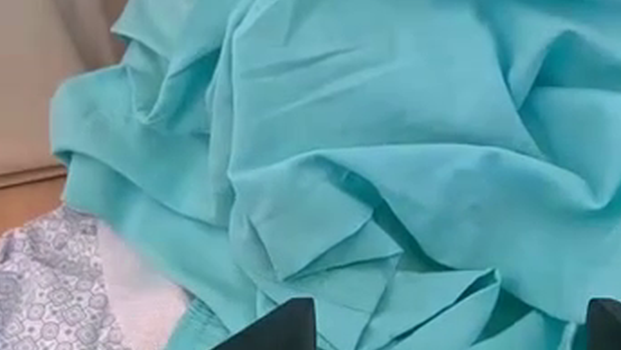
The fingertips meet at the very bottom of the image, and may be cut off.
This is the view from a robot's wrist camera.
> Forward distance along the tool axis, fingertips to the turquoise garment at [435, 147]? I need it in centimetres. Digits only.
11.9
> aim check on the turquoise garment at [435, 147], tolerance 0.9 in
yes
